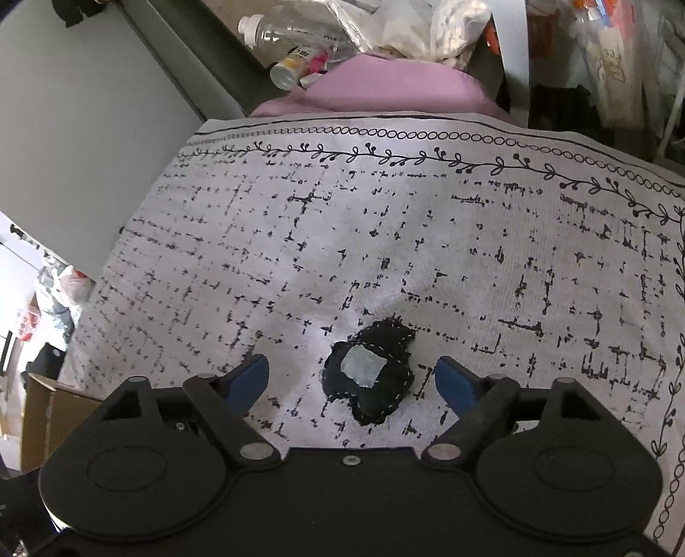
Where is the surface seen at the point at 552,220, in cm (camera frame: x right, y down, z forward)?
(14.4, -4.5, 19.5)

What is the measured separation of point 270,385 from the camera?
0.732ft

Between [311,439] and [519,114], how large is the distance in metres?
0.582

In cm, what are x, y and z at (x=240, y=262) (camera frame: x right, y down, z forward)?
(-10.4, -2.0, 28.7)

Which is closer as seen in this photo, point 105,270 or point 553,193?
point 553,193

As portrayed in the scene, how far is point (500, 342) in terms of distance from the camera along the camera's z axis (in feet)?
0.590

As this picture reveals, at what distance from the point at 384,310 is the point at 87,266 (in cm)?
139.0

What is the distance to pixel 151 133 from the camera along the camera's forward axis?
109.4 centimetres

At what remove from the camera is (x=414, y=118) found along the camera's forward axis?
288mm

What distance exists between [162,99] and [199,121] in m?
0.241

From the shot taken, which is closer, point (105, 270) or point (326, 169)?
point (326, 169)

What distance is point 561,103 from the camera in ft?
1.550

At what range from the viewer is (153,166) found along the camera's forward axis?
3.811ft

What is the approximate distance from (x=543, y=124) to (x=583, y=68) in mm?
195

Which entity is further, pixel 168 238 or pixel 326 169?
pixel 168 238

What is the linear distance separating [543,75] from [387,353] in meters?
0.706

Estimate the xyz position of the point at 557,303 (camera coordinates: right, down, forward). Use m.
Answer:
(0.133, 0.013, 0.176)

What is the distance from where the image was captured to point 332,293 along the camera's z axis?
9.41 inches

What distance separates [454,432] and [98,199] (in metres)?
1.456

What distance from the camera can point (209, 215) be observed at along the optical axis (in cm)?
33.6

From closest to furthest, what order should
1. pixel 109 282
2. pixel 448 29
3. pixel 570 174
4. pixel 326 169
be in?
1. pixel 570 174
2. pixel 326 169
3. pixel 448 29
4. pixel 109 282

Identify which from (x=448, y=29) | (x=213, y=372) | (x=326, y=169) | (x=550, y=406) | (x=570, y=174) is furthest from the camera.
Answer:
(x=448, y=29)

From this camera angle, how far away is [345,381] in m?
0.182
